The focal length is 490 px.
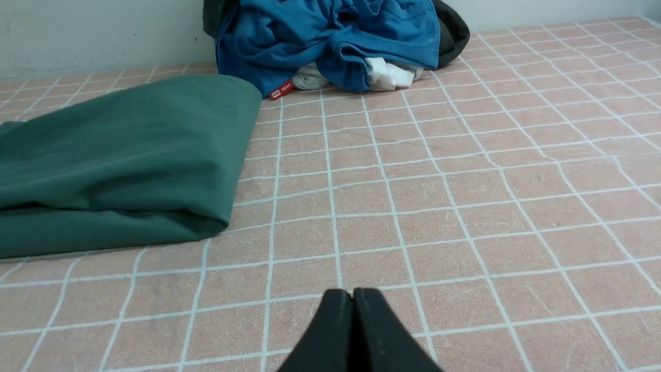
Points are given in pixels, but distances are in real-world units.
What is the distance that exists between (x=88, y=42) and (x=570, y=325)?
72.4cm

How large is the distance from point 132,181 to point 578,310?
1.094 feet

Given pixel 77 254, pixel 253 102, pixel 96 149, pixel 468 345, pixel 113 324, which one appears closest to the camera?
pixel 468 345

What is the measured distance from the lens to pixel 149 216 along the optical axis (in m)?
0.383

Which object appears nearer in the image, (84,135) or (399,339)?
(399,339)

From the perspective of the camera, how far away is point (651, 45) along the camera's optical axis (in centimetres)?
64.8

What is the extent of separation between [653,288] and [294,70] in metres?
0.428

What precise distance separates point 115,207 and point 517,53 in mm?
539

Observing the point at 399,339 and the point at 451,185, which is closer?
the point at 399,339

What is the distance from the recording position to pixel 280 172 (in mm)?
459

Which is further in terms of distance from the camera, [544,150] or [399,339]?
[544,150]

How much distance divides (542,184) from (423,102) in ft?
0.638

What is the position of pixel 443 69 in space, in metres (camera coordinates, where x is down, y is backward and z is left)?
(-0.150, -0.636, -0.146)

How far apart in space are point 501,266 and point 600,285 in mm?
60

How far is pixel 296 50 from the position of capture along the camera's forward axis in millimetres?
564

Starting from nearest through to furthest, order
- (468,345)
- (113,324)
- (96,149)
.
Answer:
1. (468,345)
2. (113,324)
3. (96,149)

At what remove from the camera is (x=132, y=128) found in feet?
1.464

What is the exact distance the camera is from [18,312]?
33.4 cm

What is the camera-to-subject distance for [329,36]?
560 millimetres

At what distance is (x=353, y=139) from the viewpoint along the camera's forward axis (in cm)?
50.2

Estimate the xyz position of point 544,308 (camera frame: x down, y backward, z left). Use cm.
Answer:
(7.5, -29.7, -13.1)

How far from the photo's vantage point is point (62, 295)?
1.128ft

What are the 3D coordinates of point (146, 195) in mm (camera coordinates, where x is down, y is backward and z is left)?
(7, -386, 144)
